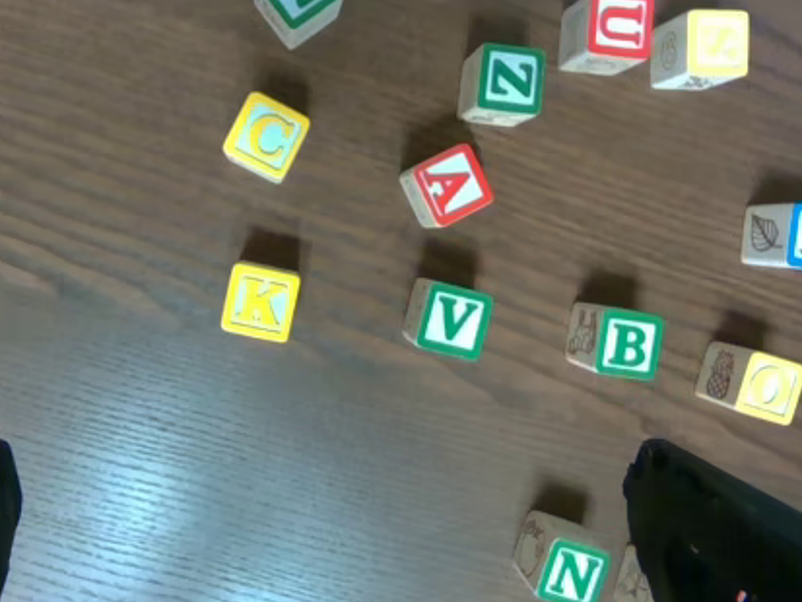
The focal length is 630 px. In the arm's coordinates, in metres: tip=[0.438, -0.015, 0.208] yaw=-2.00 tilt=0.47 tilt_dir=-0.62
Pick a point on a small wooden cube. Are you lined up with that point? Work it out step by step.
Small wooden cube: at (449, 309)
Where the gripper would land: (274, 332)
Error right in the picture ≈ 0.078 m
Error up in the picture ≈ 0.010 m
Picture right, in the arm's axes = (cos(yaw), sin(yaw)) = (cos(-2.00), sin(-2.00)) = (-0.416, -0.909)
Picture up, in the arm's axes = (-sin(yaw), cos(yaw)) = (0.909, -0.416)
Move = error right × picture right + error up × picture up = 0.078 × (-0.416, -0.909) + 0.010 × (0.909, -0.416) = (-0.023, -0.075) m
Target = tip + move = (0.438, -0.015) + (-0.023, -0.075) = (0.415, -0.090) m
Distance to move = √((-0.023)² + (-0.075)²) = 0.078 m
Lined up (within 0.02 m)? 0.078 ≥ 0.02, so no
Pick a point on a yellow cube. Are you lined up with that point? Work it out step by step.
Yellow cube: at (263, 144)
Where the gripper would land: (274, 332)
Error right in the picture ≈ -0.007 m
Error up in the picture ≈ 0.082 m
Picture right, in the arm's axes = (cos(yaw), sin(yaw)) = (cos(-2.00), sin(-2.00)) = (-0.416, -0.909)
Picture up, in the arm's axes = (-sin(yaw), cos(yaw)) = (0.909, -0.416)
Move = error right × picture right + error up × picture up = -0.007 × (-0.416, -0.909) + 0.082 × (0.909, -0.416) = (0.077, -0.028) m
Target = tip + move = (0.438, -0.015) + (0.077, -0.028) = (0.515, -0.043) m
Distance to move = √(0.077² + (-0.028)²) = 0.082 m
Lined up (within 0.02 m)? 0.082 ≥ 0.02, so no
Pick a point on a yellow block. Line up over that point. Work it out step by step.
Yellow block: at (263, 292)
Where the gripper would land: (274, 332)
Error right in the picture ≈ -0.006 m
Error up in the picture ≈ 0.017 m
Picture right, in the arm's axes = (cos(yaw), sin(yaw)) = (cos(-2.00), sin(-2.00)) = (-0.416, -0.909)
Picture up, in the arm's axes = (-sin(yaw), cos(yaw)) = (0.909, -0.416)
Move = error right × picture right + error up × picture up = -0.006 × (-0.416, -0.909) + 0.017 × (0.909, -0.416) = (0.018, -0.002) m
Target = tip + move = (0.438, -0.015) + (0.018, -0.002) = (0.456, -0.017) m
Distance to move = √(0.018² + (-0.002)²) = 0.018 m
Lined up before moving (within 0.02 m)? 0.018 < 0.02, so yes
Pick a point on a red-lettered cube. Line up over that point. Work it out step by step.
Red-lettered cube: at (449, 193)
Where the gripper would land: (274, 332)
Error right in the picture ≈ 0.076 m
Error up in the picture ≈ 0.062 m
Picture right, in the arm's axes = (cos(yaw), sin(yaw)) = (cos(-2.00), sin(-2.00)) = (-0.416, -0.909)
Picture up, in the arm's axes = (-sin(yaw), cos(yaw)) = (0.909, -0.416)
Move = error right × picture right + error up × picture up = 0.076 × (-0.416, -0.909) + 0.062 × (0.909, -0.416) = (0.025, -0.095) m
Target = tip + move = (0.438, -0.015) + (0.025, -0.095) = (0.463, -0.110) m
Distance to move = √(0.025² + (-0.095)²) = 0.098 m
Lined up before moving (within 0.02 m)? 0.098 ≥ 0.02, so no
